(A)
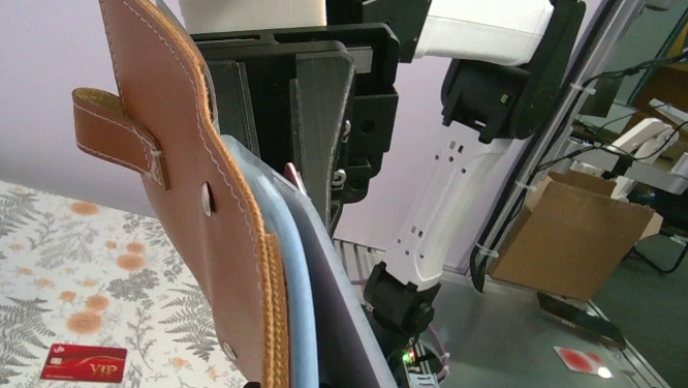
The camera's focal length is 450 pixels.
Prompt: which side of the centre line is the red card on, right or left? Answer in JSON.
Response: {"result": "left"}

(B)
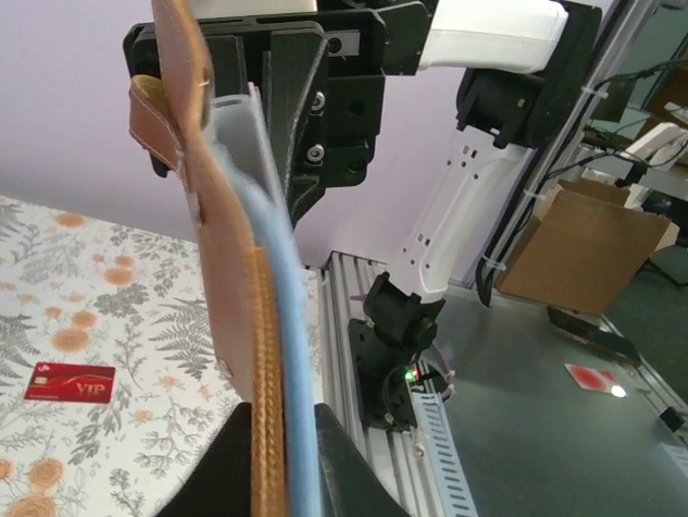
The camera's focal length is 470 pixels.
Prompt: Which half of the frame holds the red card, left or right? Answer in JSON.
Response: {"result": "left"}

